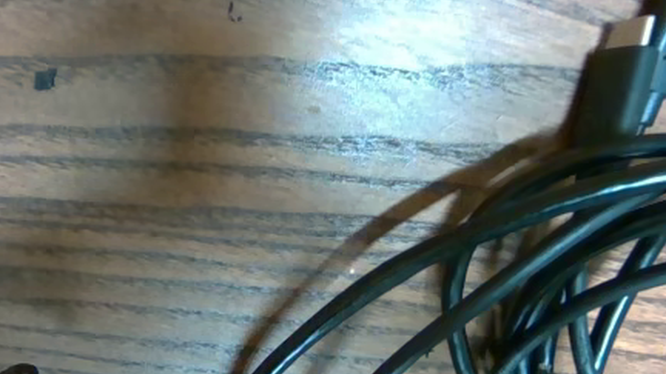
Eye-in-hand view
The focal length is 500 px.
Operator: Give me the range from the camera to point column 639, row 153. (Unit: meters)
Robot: Roughly 0.10m.
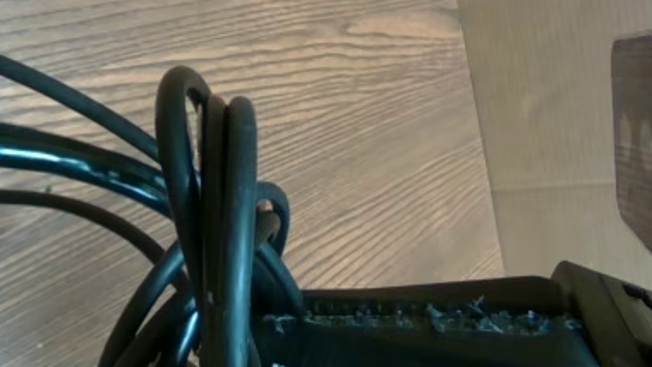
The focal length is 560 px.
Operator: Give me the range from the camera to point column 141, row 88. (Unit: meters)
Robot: Roughly 0.36m.
